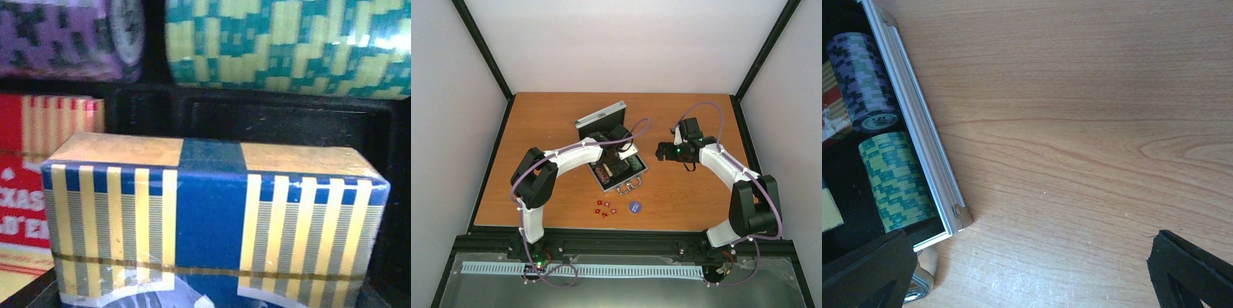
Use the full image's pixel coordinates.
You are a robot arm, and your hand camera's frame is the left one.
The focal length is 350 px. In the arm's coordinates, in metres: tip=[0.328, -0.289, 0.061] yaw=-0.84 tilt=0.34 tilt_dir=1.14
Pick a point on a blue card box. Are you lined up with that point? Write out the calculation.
Blue card box: at (217, 224)
Where the gripper would land: (207, 279)
Offset right in the picture ≈ 0.006 m
Offset up in the picture ≈ 0.024 m
Picture right, in the arm's axes = (cos(yaw), sin(yaw)) = (cos(-0.84), sin(-0.84)) = (0.667, -0.745)
Picture up, in the arm's axes = (-sin(yaw), cos(yaw)) = (0.745, 0.667)
Move = offset right · picture right + offset up · picture up = 0.006 · (0.667, -0.745) + 0.024 · (0.745, 0.667) = (0.022, 0.012) m
Goal = tip + move = (0.328, -0.289) + (0.022, 0.012) = (0.350, -0.277) m
Length of the move = √(0.022² + 0.012²) = 0.025 m
Lined up (within 0.02 m)? 0.025 ≥ 0.02, so no
